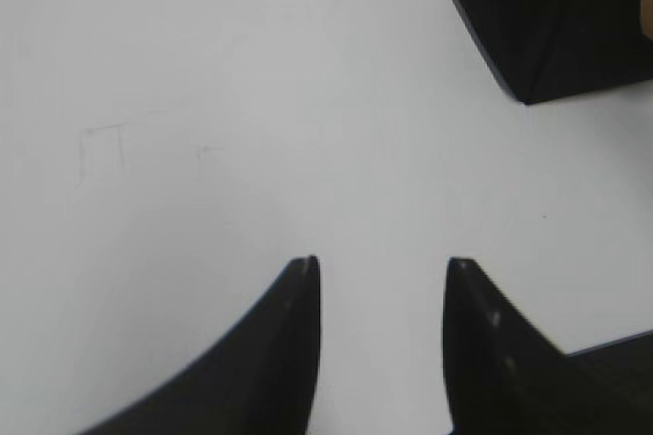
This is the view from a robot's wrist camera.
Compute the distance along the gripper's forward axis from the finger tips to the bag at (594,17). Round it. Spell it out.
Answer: twenty-seven centimetres
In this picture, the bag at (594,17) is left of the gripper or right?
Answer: right
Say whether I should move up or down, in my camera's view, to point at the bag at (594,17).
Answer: up
